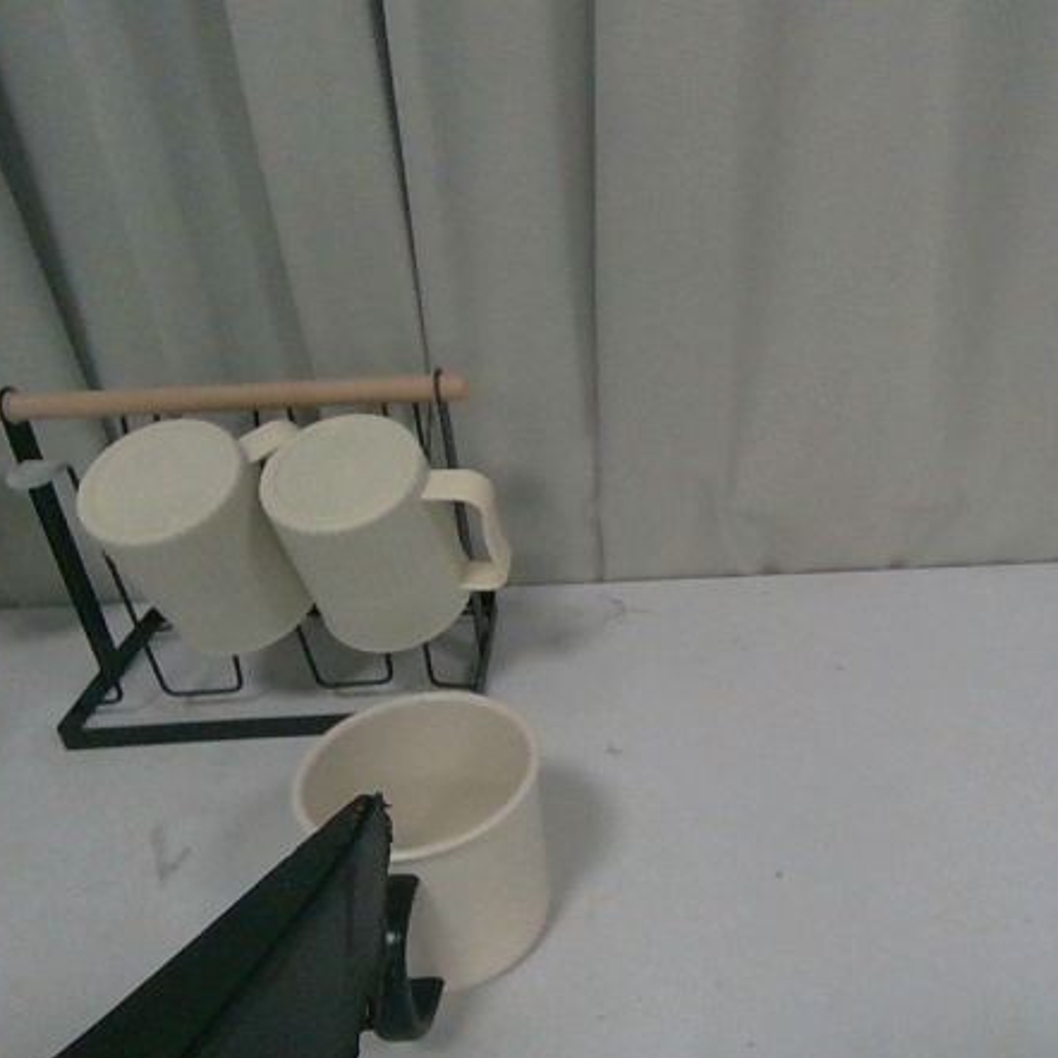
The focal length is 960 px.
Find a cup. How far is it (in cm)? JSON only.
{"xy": [451, 755], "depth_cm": 42.1}
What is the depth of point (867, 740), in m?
0.515
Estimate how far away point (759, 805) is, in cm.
47.4
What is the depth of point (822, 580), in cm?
66.3
